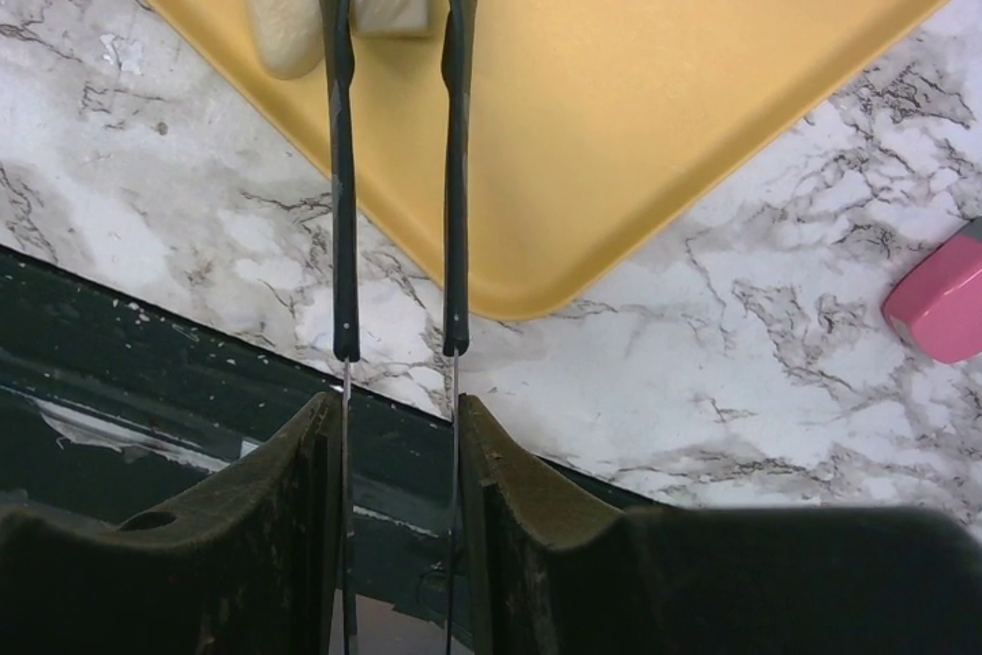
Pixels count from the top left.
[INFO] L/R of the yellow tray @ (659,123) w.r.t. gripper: right
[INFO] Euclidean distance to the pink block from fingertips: 24 centimetres
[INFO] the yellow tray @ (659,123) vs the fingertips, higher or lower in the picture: higher
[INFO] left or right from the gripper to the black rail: left
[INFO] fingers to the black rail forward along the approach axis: 7 centimetres
